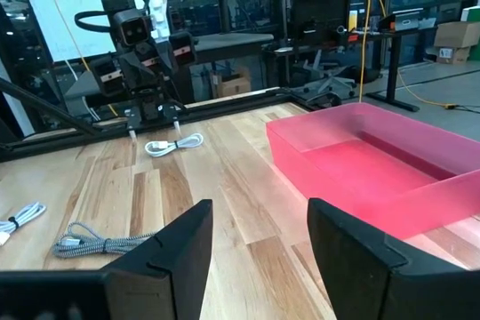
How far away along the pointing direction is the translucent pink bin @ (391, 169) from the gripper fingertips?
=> ~30.3 cm
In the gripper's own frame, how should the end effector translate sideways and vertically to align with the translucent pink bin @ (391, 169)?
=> 22.1 cm right; 10.7 cm down
